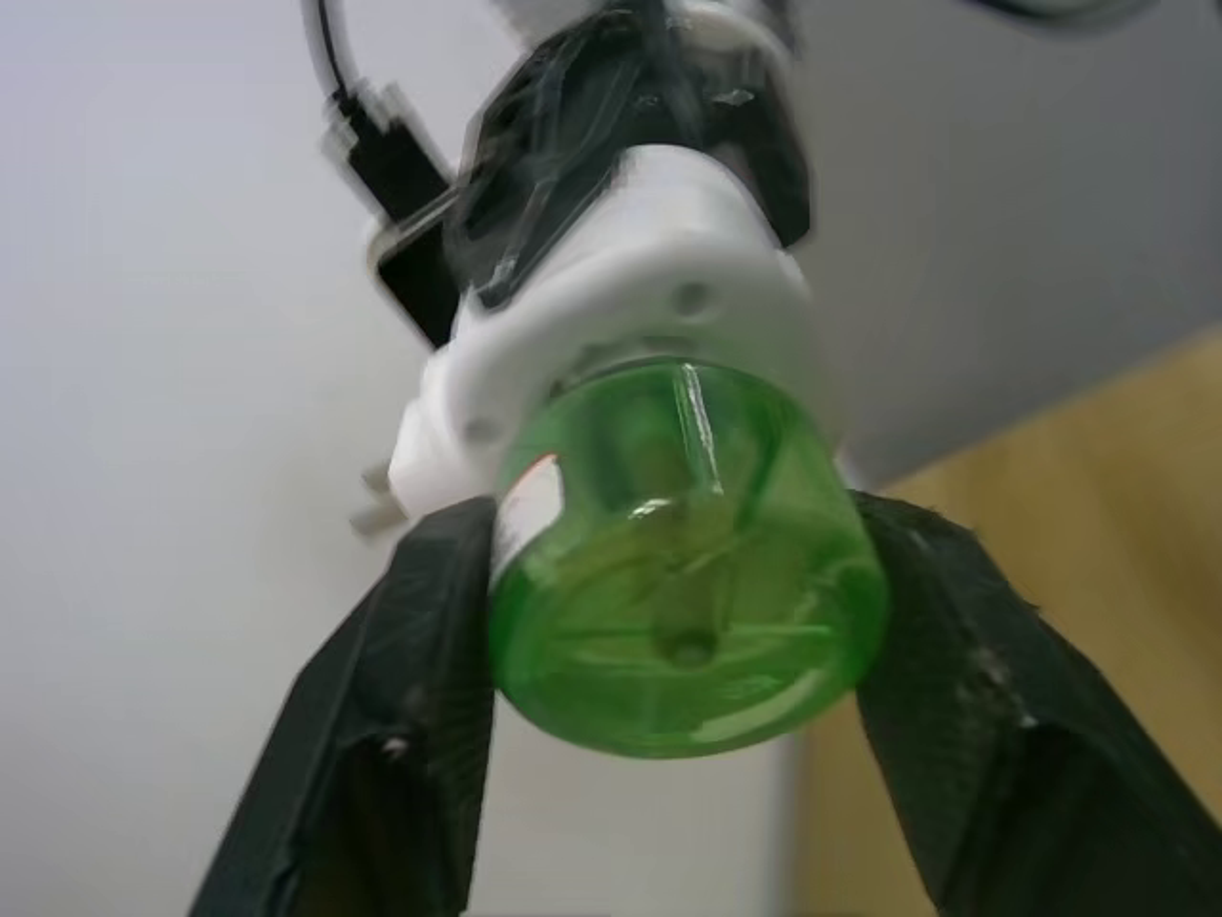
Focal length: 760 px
**Give me the depth of the green liquid bottle. Roughly is fine.**
77 mm

**The green liquid bottle less wide than 20 mm? (Y/N)**
N

